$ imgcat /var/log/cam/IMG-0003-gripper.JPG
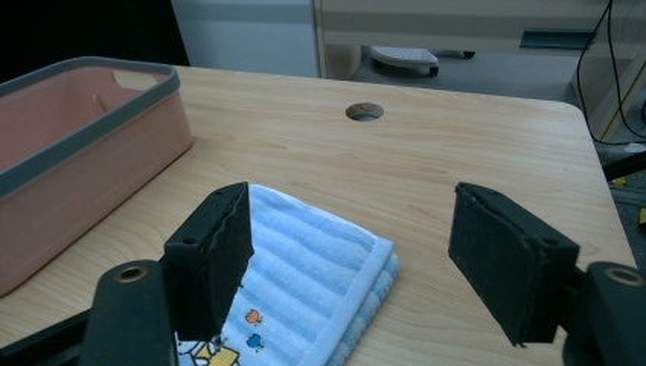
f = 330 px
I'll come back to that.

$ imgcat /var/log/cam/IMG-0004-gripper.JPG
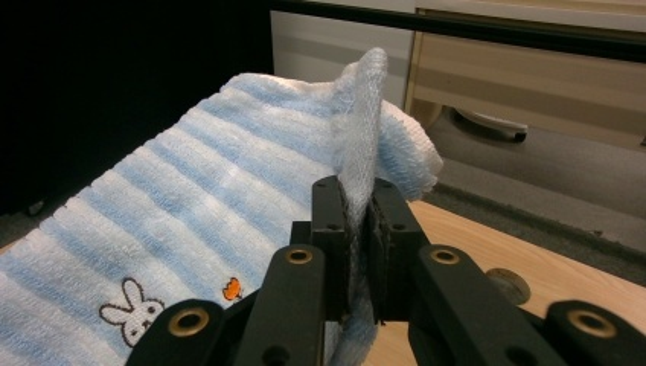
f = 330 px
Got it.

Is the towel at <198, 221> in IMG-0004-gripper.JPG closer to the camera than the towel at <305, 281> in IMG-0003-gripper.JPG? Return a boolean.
true
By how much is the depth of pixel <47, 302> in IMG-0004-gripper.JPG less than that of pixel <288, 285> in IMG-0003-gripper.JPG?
5 in
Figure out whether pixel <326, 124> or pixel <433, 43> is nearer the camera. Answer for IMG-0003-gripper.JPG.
pixel <326, 124>
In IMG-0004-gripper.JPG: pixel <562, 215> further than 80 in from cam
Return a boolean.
false
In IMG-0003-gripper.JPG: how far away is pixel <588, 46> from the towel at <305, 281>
roughly 53 in
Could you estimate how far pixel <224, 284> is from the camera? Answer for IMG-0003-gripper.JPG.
roughly 3 in
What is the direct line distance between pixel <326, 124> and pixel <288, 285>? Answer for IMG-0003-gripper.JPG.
roughly 9 in
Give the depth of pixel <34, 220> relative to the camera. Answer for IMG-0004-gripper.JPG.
roughly 52 in
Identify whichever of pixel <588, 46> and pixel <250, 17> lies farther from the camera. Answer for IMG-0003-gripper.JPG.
pixel <250, 17>
